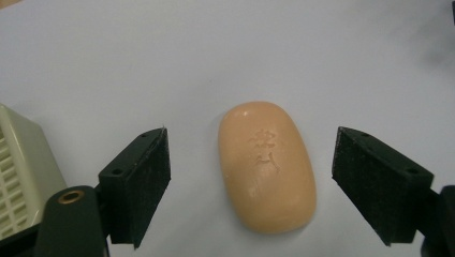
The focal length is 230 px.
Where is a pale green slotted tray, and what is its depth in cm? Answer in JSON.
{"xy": [18, 171], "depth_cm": 14.1}
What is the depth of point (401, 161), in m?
0.070
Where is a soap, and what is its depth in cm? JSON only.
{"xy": [265, 164], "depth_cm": 14.5}
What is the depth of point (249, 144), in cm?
15.4
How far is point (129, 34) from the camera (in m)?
0.247
